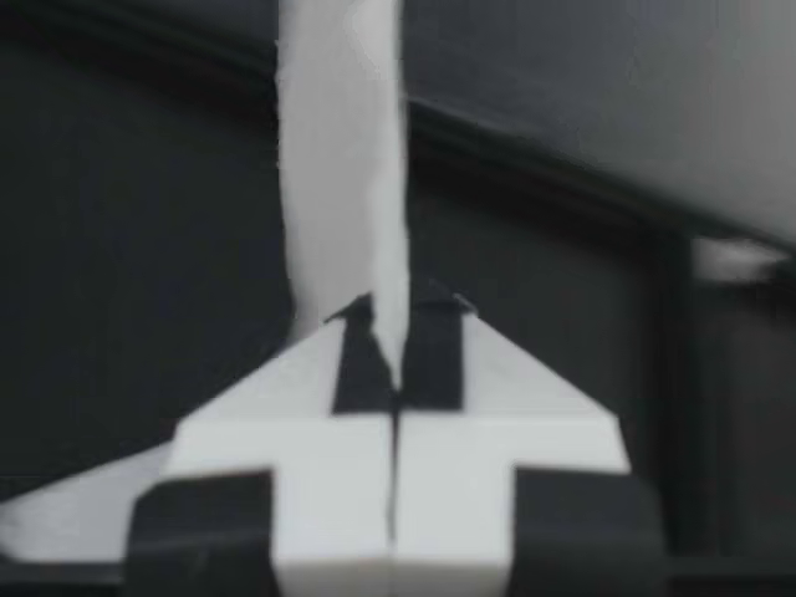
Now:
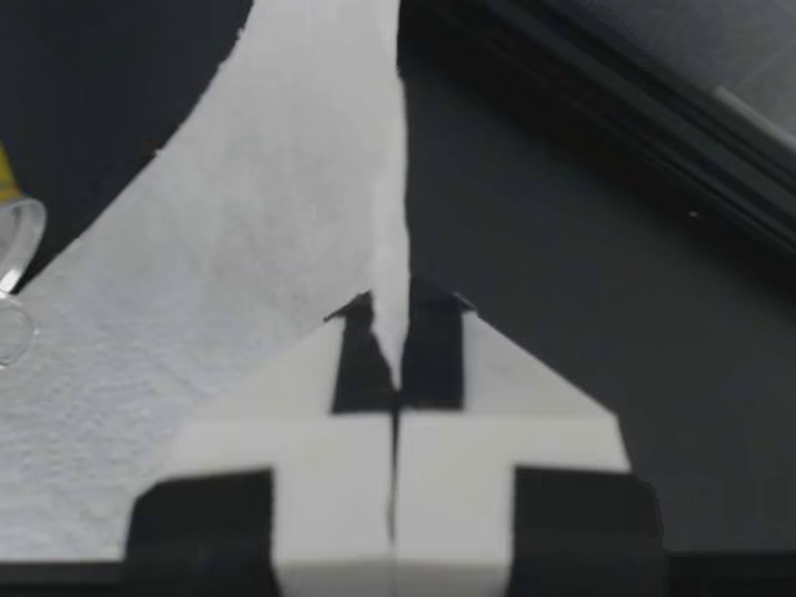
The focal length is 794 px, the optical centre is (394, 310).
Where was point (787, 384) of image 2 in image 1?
[469, 227]
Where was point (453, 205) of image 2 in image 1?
[217, 161]
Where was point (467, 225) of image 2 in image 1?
[228, 170]
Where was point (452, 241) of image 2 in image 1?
[220, 179]
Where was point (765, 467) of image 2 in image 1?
[462, 270]
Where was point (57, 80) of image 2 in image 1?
out of view
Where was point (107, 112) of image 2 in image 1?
out of view
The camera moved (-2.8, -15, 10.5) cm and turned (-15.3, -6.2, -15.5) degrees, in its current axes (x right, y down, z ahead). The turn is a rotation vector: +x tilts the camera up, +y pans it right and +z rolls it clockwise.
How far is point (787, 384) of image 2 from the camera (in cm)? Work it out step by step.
In image 1: (469, 227)
Lens distortion: small
Without the rotation = (469, 227) rotated by (15.3, 6.2, 15.5) degrees = (615, 38)
Disparity in y = 38 − 384 = -346 px
Pixels from centre = 38 − 310 = -272 px
Depth = (focal length × move down − pixels from centre × move ahead) / disparity = (794 × (-15) − (-272) × 10.5) / (-346) = (-11910 − (-2856)) / (-346) = -9054 / (-346) = 26.2 cm
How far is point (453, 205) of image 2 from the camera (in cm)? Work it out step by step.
In image 1: (217, 161)
Lens distortion: small
Without the rotation = (217, 161) rotated by (15.3, 6.2, 15.5) degrees = (372, -105)
Disparity in y = -105 − 205 = -310 px
Pixels from centre = -105 − 310 = -415 px
Depth = (focal length × move down − pixels from centre × move ahead) / disparity = (794 × (-15) − (-415) × 10.5) / (-310) = (-11910 − (-4357.5)) / (-310) = -7552.5 / (-310) = 24.4 cm
